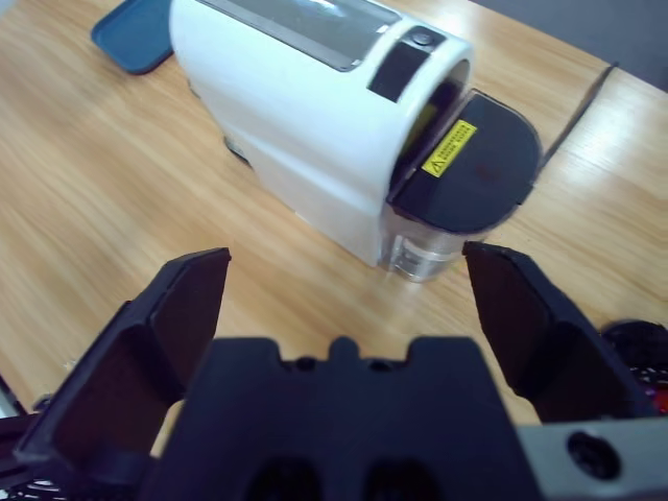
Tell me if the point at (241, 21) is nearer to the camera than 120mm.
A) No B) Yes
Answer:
A)
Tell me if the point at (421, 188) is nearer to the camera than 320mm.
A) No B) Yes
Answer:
B)
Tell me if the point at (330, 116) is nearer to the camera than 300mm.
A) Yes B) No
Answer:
A)
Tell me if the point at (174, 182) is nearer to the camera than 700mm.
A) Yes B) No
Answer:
A)
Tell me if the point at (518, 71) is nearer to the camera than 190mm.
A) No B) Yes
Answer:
A)
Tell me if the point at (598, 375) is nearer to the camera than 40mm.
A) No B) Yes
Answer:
A)
